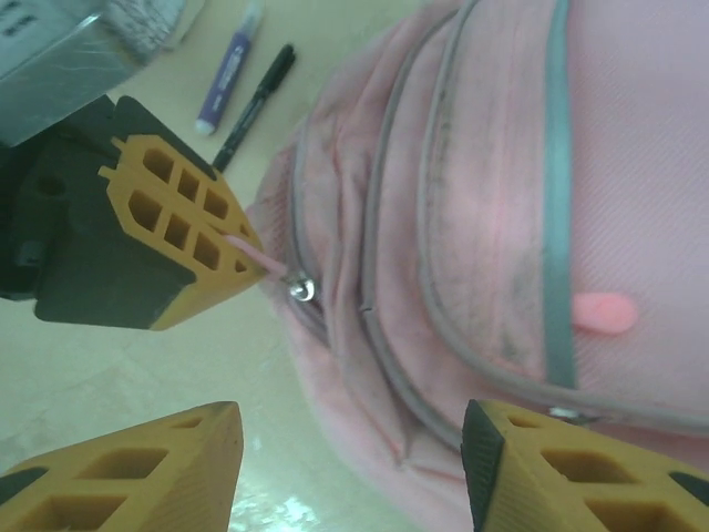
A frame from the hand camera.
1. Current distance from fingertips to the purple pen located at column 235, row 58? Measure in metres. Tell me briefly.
approx 0.37 m
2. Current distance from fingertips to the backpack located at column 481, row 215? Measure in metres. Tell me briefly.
approx 0.10 m
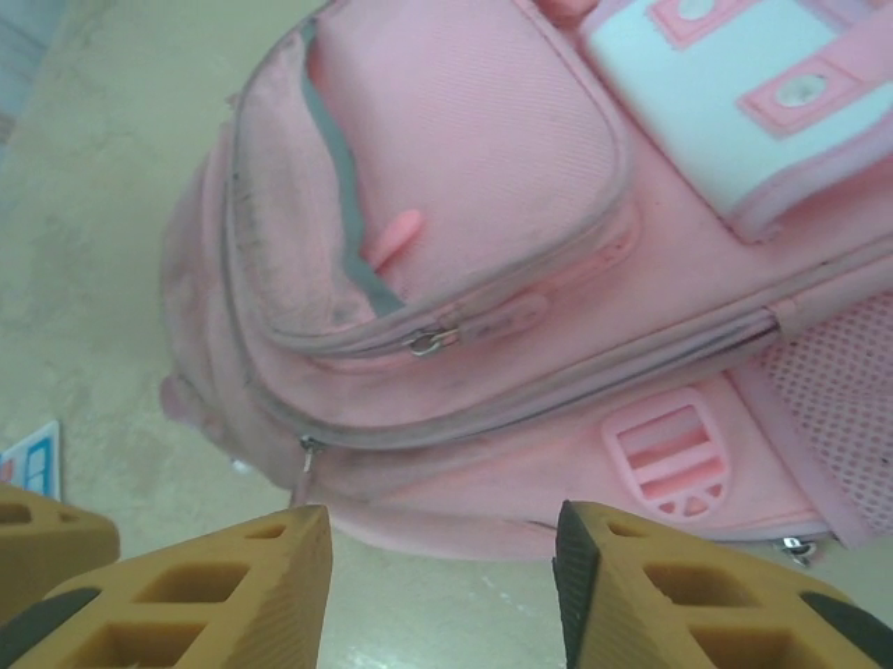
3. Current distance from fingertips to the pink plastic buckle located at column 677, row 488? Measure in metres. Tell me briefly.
approx 0.10 m
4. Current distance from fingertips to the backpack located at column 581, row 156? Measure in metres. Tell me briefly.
approx 0.15 m
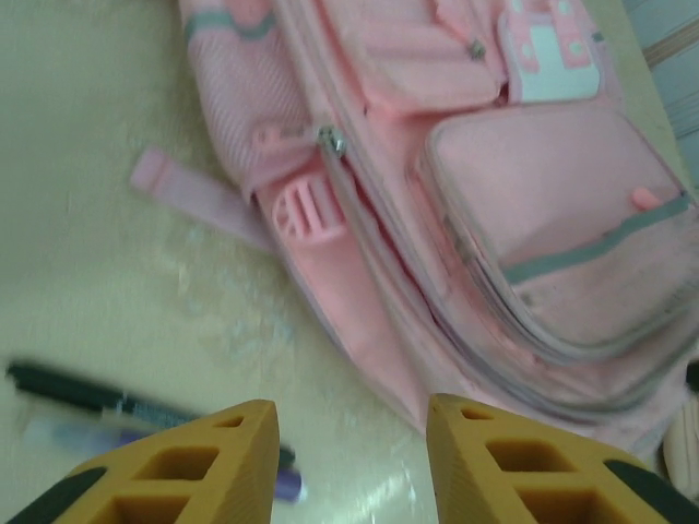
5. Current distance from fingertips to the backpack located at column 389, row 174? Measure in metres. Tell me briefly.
approx 0.15 m
